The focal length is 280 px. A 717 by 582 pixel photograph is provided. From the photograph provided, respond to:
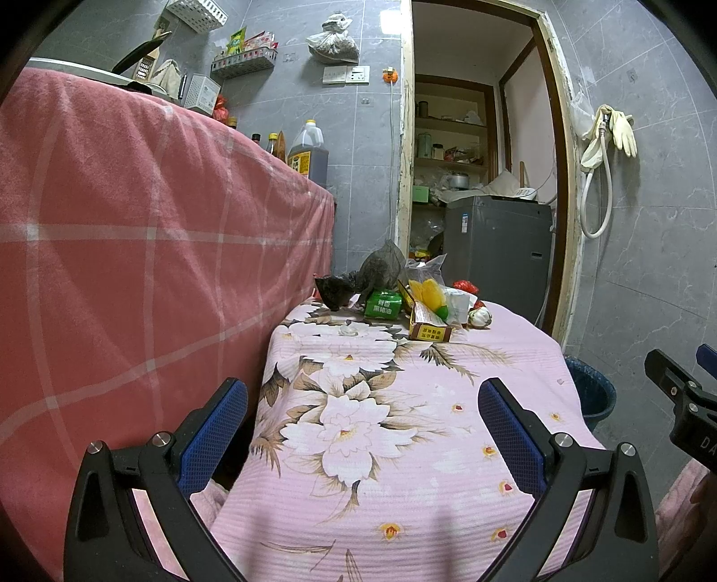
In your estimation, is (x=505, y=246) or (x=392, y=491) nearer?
(x=392, y=491)

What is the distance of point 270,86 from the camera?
770mm

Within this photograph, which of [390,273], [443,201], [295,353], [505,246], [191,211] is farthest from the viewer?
[443,201]

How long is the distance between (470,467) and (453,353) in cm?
18.2

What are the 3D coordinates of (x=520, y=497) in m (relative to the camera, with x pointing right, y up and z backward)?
(0.105, -0.127, -0.121)

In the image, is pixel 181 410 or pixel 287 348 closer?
pixel 181 410

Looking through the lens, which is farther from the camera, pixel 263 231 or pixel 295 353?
pixel 263 231

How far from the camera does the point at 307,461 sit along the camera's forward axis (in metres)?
0.16

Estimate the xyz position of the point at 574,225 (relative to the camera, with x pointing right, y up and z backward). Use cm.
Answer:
(83.0, 29.3, -79.3)

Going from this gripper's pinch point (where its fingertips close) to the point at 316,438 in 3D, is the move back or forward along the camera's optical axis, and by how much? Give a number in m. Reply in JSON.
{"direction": "forward", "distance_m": 0.053}

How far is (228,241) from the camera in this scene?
26.5 cm

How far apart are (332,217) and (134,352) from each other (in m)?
0.70

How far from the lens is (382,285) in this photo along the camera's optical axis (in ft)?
1.43

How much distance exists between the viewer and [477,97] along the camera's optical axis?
67.56 inches

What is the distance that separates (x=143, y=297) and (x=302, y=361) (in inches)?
7.26

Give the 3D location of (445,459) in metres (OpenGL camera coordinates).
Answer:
(0.060, -0.111, -0.163)

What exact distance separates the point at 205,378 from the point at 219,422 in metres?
0.20

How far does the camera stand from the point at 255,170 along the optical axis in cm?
29.0

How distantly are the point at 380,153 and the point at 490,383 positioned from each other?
88.6cm

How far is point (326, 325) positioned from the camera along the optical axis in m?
0.41

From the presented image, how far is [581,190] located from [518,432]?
3.799 ft

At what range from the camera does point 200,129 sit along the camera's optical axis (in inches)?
7.04

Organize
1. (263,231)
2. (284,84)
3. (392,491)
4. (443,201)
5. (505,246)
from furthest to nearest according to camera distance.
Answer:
(443,201)
(505,246)
(284,84)
(263,231)
(392,491)

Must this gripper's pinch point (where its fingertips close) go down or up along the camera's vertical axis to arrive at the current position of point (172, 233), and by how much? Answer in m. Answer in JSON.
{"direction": "up", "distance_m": 0.090}

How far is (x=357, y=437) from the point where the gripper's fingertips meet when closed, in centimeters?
8.7

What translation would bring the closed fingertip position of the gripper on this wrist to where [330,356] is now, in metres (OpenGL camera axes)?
(-0.034, -0.029, -0.181)

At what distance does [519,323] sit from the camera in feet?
1.48
